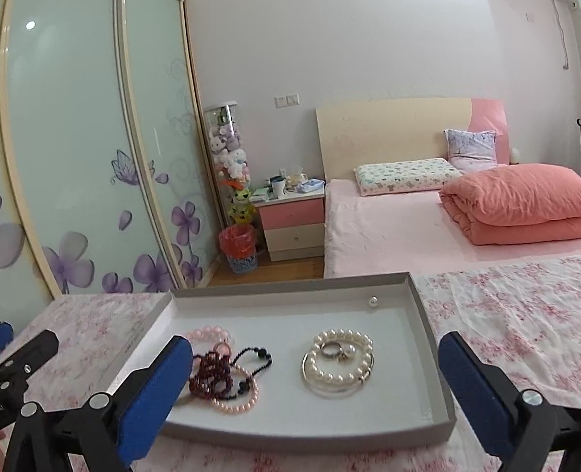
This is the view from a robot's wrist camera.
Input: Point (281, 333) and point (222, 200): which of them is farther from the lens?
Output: Point (222, 200).
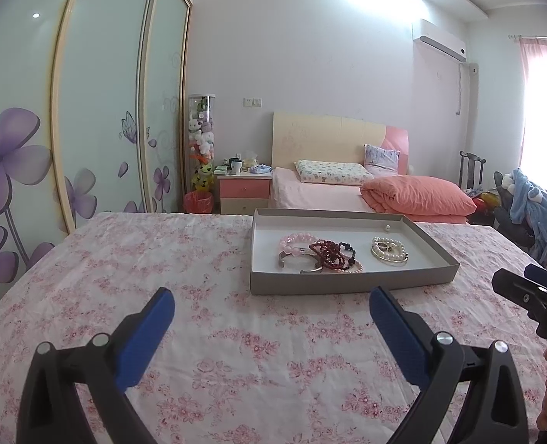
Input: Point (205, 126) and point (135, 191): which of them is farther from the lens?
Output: Point (205, 126).
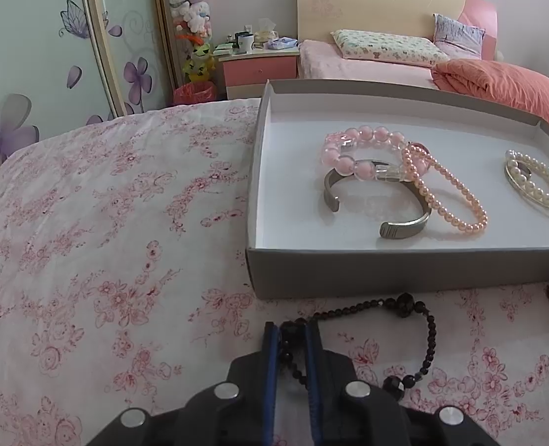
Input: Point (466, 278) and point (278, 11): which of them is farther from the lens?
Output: Point (278, 11).
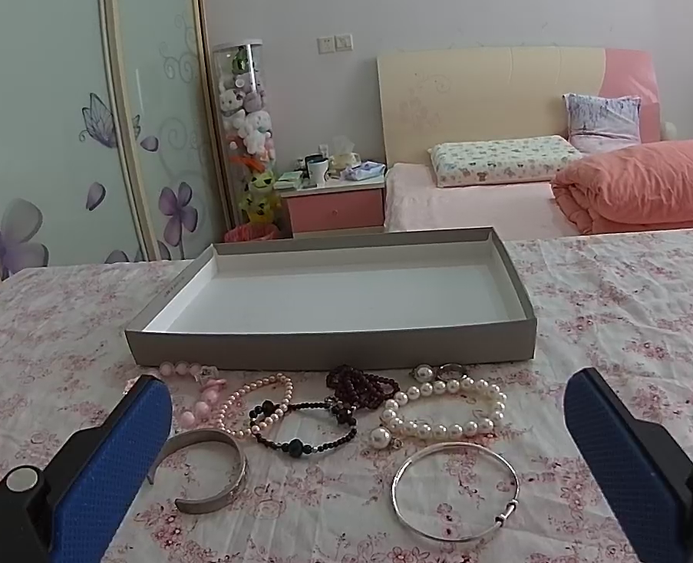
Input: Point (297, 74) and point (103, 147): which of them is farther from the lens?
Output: Point (297, 74).
